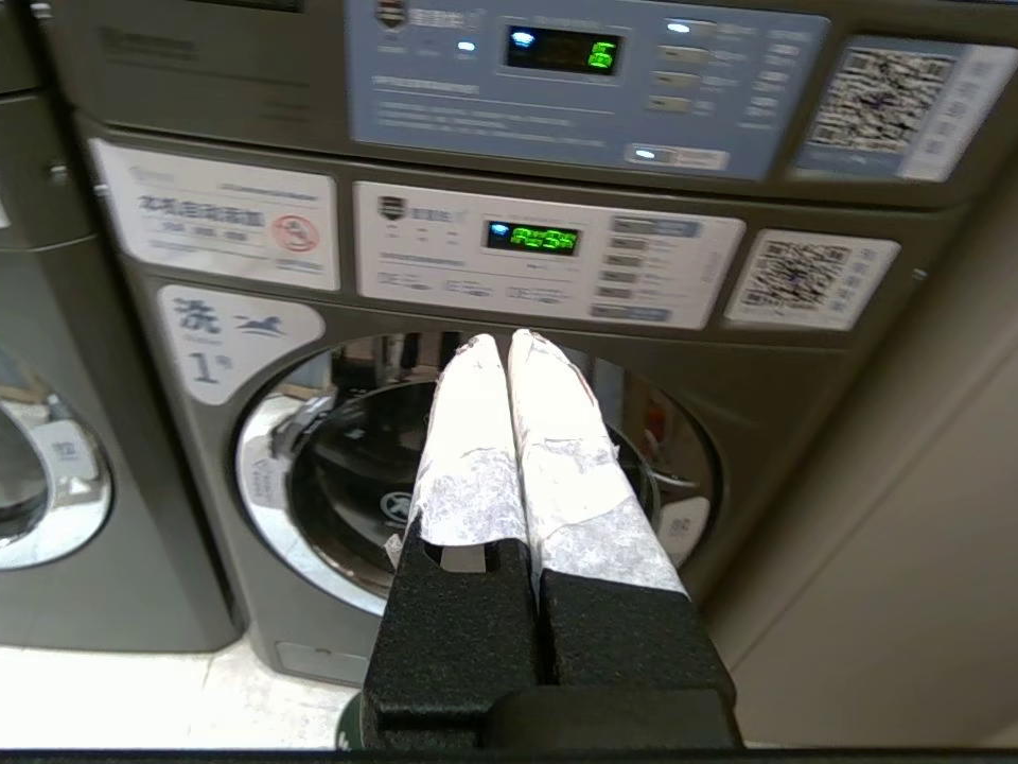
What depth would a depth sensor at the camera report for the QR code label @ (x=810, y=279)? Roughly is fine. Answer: 53 cm
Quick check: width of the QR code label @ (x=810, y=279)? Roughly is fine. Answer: 11 cm
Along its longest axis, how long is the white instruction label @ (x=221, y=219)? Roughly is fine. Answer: 19 cm
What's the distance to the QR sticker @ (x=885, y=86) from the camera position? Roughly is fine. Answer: 42 cm
